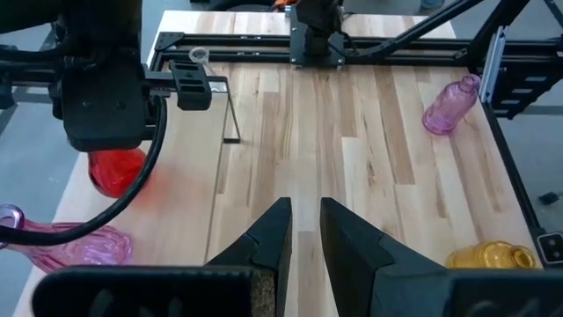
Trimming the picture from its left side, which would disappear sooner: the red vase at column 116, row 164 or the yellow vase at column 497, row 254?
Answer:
the red vase
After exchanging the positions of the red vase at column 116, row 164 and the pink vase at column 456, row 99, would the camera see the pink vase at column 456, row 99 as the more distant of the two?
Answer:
no
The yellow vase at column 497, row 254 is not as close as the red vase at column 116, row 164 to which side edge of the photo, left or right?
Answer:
left
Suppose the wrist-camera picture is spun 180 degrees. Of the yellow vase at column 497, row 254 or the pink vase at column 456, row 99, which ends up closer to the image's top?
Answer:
the yellow vase
